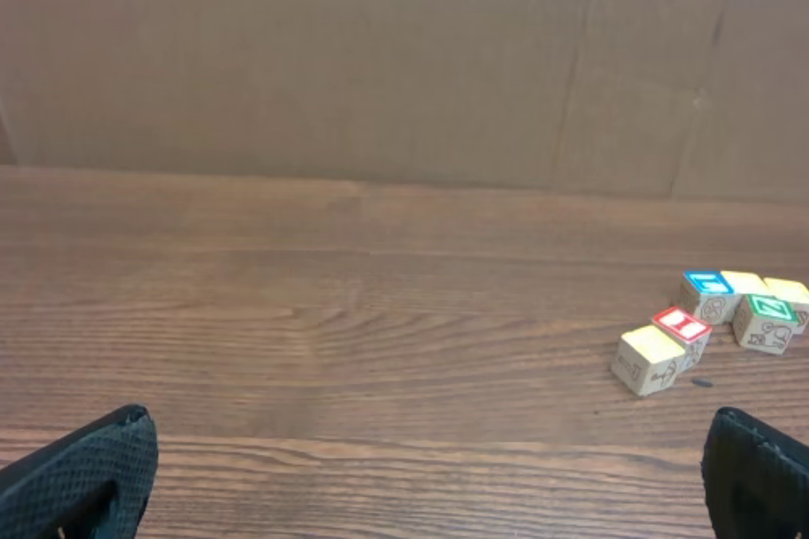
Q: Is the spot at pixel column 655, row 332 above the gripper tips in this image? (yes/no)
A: Yes.
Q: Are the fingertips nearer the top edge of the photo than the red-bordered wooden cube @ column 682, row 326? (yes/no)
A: No.
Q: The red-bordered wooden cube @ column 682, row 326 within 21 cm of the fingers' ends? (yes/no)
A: No.
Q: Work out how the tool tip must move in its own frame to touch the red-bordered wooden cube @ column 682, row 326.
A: Right 17.5 cm, down 13.0 cm, forward 22.4 cm.
